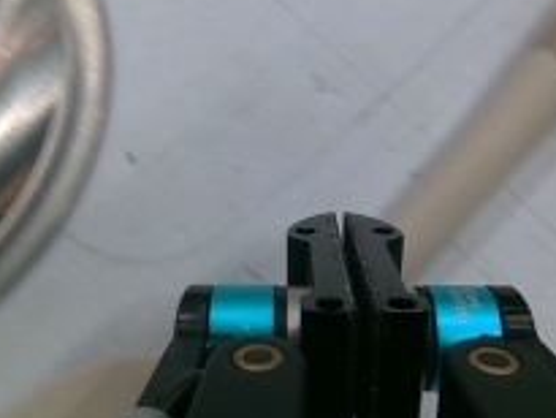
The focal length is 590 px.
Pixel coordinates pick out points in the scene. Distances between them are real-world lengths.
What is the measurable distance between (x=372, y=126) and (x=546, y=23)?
0.055 meters

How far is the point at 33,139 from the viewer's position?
5.23 inches

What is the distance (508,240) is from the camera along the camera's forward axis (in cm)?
13.3

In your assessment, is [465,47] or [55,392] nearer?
[55,392]

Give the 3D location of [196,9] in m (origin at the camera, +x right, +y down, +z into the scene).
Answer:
(-0.020, -0.050, 0.149)

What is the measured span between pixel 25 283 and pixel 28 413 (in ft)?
0.089

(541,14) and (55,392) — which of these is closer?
(55,392)

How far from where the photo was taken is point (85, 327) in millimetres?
124

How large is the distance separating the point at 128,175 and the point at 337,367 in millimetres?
82

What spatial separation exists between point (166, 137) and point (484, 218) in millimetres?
76

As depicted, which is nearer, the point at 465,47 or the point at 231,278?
the point at 231,278

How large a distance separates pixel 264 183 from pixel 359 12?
5.2 cm

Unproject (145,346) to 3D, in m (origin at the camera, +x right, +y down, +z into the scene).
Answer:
(-0.028, 0.029, 0.123)

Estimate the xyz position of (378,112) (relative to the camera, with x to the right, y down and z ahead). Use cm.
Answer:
(2.4, -2.3, 14.2)

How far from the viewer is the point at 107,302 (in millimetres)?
126

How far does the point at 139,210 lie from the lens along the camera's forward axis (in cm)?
13.2

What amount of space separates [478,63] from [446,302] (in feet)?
0.300

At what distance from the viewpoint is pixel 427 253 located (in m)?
0.132

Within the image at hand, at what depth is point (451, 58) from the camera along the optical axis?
14.8cm

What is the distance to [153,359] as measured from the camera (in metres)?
0.122

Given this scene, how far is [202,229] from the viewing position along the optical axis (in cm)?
13.2
